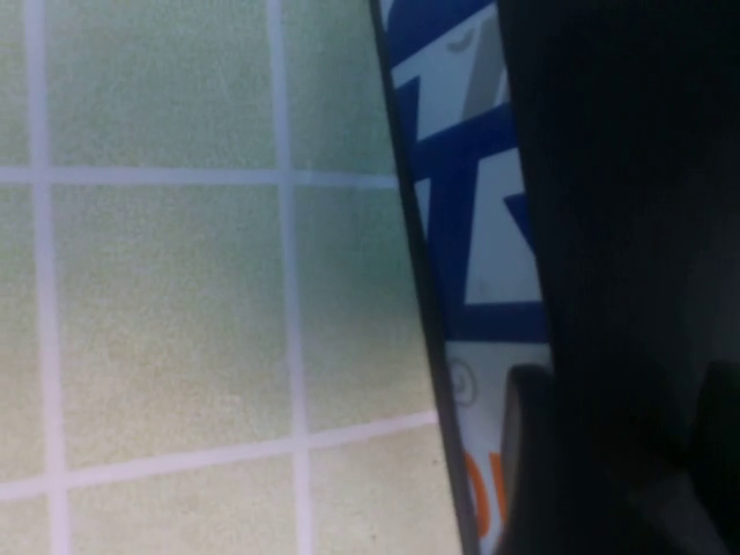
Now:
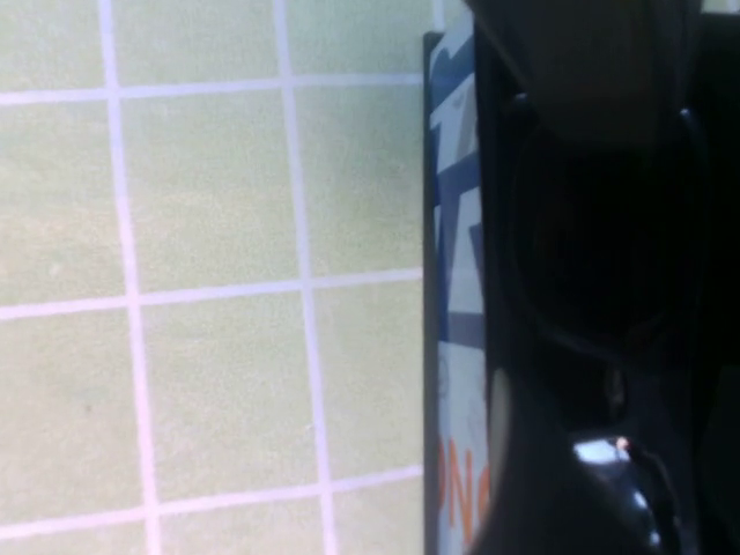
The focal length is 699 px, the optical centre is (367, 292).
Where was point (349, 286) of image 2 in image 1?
[335, 186]
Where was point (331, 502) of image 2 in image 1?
[306, 463]
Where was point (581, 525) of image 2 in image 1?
on the gripper
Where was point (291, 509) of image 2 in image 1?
[256, 473]
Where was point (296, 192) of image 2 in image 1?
[272, 55]
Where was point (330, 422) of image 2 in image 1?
[307, 359]
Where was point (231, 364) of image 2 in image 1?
[181, 277]
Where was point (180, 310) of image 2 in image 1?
[110, 195]
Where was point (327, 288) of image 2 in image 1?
[308, 186]
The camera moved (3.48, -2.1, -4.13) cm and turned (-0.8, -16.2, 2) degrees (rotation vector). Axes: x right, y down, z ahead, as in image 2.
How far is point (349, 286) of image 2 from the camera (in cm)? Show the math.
In image 1: (335, 186)
Lens distortion: small
With the camera's turn undone = (335, 186) rotated by (0.8, 16.2, -2) degrees = (532, 171)
Disparity in x = 532 − 349 = 183 px
Pixels from centre = 532 − 367 = 165 px
Depth = (focal length × move right − pixels from centre × move ahead) ÷ disparity = (699 × 3.48 − 165 × (-4.13)) ÷ 183 = (2432.52 − (-681.45)) ÷ 183 = 3113.97 ÷ 183 = 17.0 cm
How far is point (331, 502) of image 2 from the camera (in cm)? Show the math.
In image 1: (306, 463)
Lens distortion: small
With the camera's turn undone = (306, 463) rotated by (0.8, 16.2, -2) degrees = (511, 454)
Disparity in x = 511 − 331 = 180 px
Pixels from centre = 511 − 367 = 144 px
Depth = (focal length × move right − pixels from centre × move ahead) ÷ disparity = (699 × 3.48 − 144 × (-4.13)) ÷ 180 = (2432.52 − (-594.72)) ÷ 180 = 3027.24 ÷ 180 = 16.8 cm
